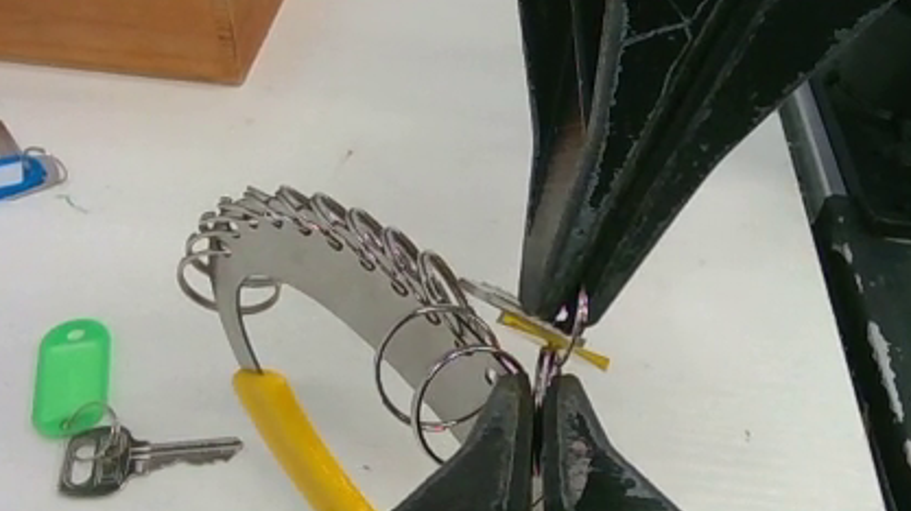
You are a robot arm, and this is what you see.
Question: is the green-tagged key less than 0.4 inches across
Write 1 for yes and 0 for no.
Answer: 0

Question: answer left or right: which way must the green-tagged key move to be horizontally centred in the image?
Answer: right

